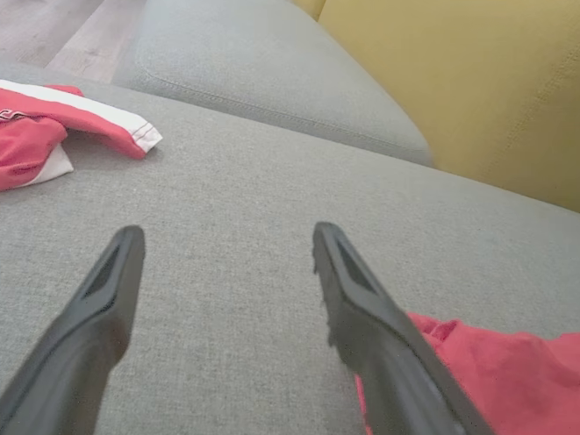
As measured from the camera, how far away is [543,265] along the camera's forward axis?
1.446ft

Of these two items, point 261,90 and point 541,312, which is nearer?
point 541,312

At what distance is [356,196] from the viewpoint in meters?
0.408

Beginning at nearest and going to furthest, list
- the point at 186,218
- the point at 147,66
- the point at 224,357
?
the point at 224,357 → the point at 186,218 → the point at 147,66

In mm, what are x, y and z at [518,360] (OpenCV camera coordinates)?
(110, 70, 228)

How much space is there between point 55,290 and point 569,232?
571mm

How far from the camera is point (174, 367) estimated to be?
20.8cm

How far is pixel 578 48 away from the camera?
674 millimetres

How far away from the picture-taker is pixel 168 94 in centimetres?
61.3

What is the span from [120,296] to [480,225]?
17.22 inches

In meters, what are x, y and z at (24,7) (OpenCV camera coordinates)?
(-1.058, -0.845, 1.537)

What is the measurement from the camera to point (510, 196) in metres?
0.601

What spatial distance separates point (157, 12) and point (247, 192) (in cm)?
71.4

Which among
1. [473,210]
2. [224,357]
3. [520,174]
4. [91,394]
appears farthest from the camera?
[520,174]

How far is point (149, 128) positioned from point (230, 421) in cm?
22.5

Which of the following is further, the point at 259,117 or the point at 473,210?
the point at 259,117

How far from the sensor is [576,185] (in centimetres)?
80.3

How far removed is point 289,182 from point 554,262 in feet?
0.911

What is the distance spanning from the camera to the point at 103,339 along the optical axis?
0.242ft

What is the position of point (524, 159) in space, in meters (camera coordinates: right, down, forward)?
(0.383, -0.097, 0.760)

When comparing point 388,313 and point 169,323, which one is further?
point 169,323

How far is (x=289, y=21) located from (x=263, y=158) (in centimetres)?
90.6

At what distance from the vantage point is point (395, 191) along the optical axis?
0.451m
